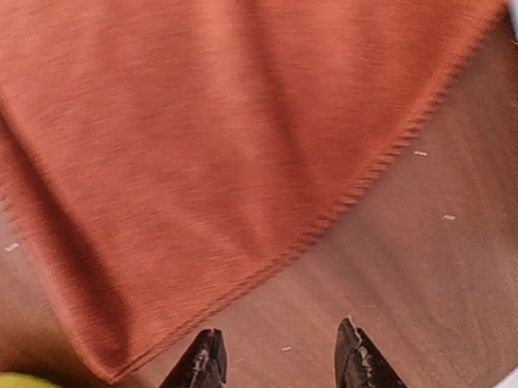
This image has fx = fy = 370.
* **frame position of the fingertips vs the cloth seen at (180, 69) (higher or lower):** lower
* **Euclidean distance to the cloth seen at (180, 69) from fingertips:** 10.7cm
